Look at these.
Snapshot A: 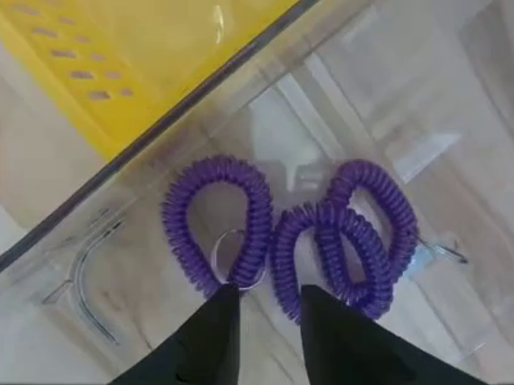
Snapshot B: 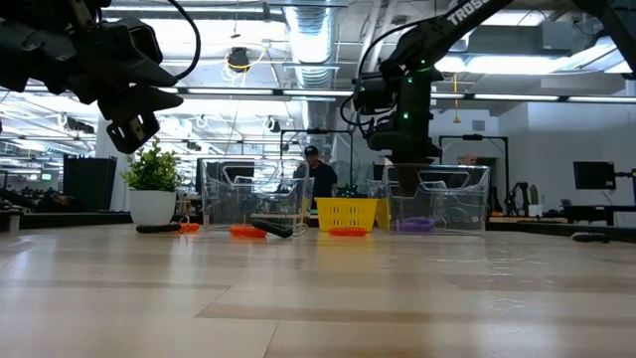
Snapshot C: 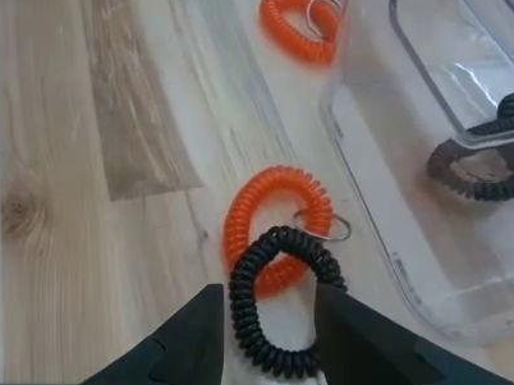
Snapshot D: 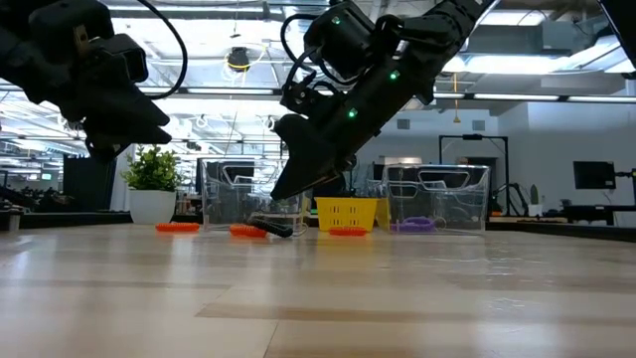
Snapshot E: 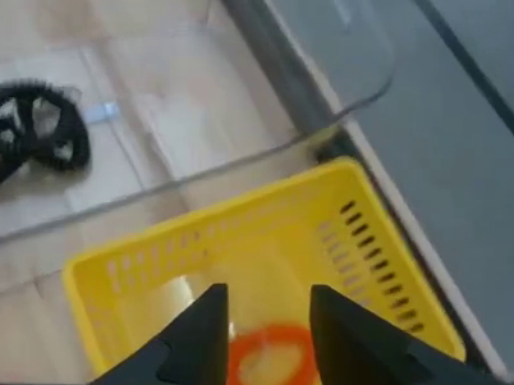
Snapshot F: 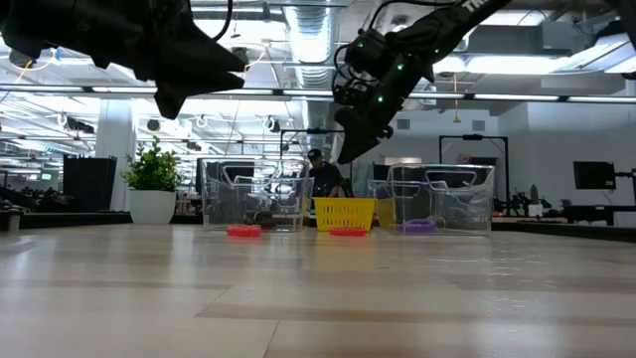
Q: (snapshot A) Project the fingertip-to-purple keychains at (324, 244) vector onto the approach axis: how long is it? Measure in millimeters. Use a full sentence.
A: The forward distance from the fingertips along the tool axis to the purple keychains at (324, 244) is 54 mm.
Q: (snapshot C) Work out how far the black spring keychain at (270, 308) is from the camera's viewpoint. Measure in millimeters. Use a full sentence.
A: The picture puts the black spring keychain at (270, 308) at a depth of 161 mm.
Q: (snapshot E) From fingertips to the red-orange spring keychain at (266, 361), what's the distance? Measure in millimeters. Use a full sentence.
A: The distance separating the red-orange spring keychain at (266, 361) from the fingertips is 125 mm.
